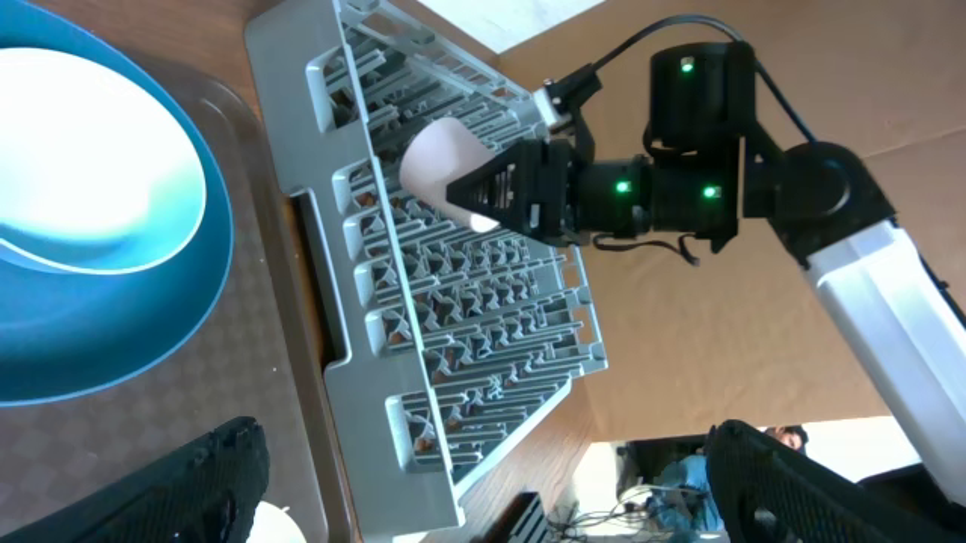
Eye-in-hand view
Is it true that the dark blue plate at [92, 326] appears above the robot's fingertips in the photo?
Yes.

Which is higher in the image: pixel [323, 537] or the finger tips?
The finger tips are higher in the image.

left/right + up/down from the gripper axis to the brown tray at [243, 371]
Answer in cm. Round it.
It's 18 centimeters left and 15 centimeters down.

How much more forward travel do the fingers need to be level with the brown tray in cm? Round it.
That'd be 21 centimeters.

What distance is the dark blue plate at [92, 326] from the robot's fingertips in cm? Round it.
The gap is 28 centimeters.

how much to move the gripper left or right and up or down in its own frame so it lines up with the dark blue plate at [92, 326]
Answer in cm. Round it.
You'd move 22 centimeters left and 7 centimeters down.

